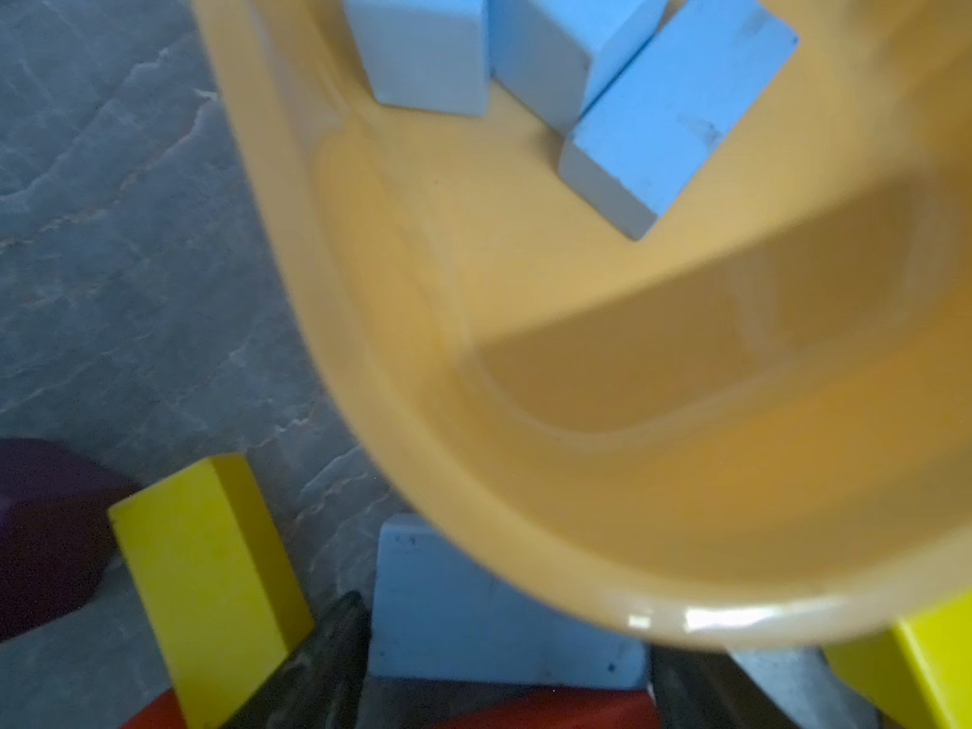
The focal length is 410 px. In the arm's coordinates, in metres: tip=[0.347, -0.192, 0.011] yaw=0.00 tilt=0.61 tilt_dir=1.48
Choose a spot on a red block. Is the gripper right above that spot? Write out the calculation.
Red block: at (587, 705)
Spot straight below the gripper: (505, 598)
Offset right in the image ≈ 0.016 m
Offset up in the image ≈ -0.016 m
Image right, in the arm's axes = (cos(yaw), sin(yaw)) = (cos(0.00), sin(0.00)) = (1.000, 0.000)
Image up, in the arm's axes = (-sin(yaw), cos(yaw)) = (0.000, 1.000)
Move = offset right * image right + offset up * image up = 0.016 * (1.000, 0.000) + (-0.016) * (0.000, 1.000) = (0.016, -0.016) m
Goal = tip + move = (0.347, -0.192) + (0.016, -0.016) = (0.363, -0.208) m
Length of the move = sqrt(0.016^2 + (-0.016)^2) = 0.023 m
Lined up (within 0.02 m)? 0.023 >= 0.02, so no
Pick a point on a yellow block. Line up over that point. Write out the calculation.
Yellow block: at (202, 550)
Spot straight below the gripper: (505, 598)
Offset right in the image ≈ -0.065 m
Offset up in the image ≈ 0.012 m
Image right, in the arm's axes = (cos(yaw), sin(yaw)) = (cos(0.00), sin(0.00)) = (1.000, 0.000)
Image up, in the arm's axes = (-sin(yaw), cos(yaw)) = (0.000, 1.000)
Move = offset right * image right + offset up * image up = -0.065 * (1.000, 0.000) + 0.012 * (0.000, 1.000) = (-0.065, 0.012) m
Goal = tip + move = (0.347, -0.192) + (-0.065, 0.012) = (0.282, -0.180) m
Length of the move = sqrt((-0.065)^2 + 0.012^2) = 0.066 m
Lined up to begin with (within 0.02 m)? 0.066 >= 0.02, so no
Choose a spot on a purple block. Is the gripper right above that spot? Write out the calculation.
Purple block: at (41, 533)
Spot straight below the gripper: (505, 598)
Offset right in the image ≈ -0.091 m
Offset up in the image ≈ 0.018 m
Image right, in the arm's axes = (cos(yaw), sin(yaw)) = (cos(0.00), sin(0.00)) = (1.000, 0.000)
Image up, in the arm's axes = (-sin(yaw), cos(yaw)) = (0.000, 1.000)
Move = offset right * image right + offset up * image up = -0.091 * (1.000, 0.000) + 0.018 * (0.000, 1.000) = (-0.091, 0.018) m
Goal = tip + move = (0.347, -0.192) + (-0.091, 0.018) = (0.256, -0.174) m
Length of the move = sqrt((-0.091)^2 + 0.018^2) = 0.093 m
Lined up (within 0.02 m)? 0.093 >= 0.02, so no
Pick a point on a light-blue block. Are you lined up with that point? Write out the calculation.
Light-blue block: at (656, 125)
Spot straight below the gripper: (505, 598)
Offset right in the image ≈ 0.037 m
Offset up in the image ≈ 0.104 m
Image right, in the arm's axes = (cos(yaw), sin(yaw)) = (cos(0.00), sin(0.00)) = (1.000, 0.000)
Image up, in the arm's axes = (-sin(yaw), cos(yaw)) = (0.000, 1.000)
Move = offset right * image right + offset up * image up = 0.037 * (1.000, 0.000) + 0.104 * (0.000, 1.000) = (0.037, 0.104) m
Goal = tip + move = (0.347, -0.192) + (0.037, 0.104) = (0.384, -0.088) m
Length of the move = sqrt(0.037^2 + 0.104^2) = 0.110 m
Lined up (within 0.02 m)? 0.110 >= 0.02, so no
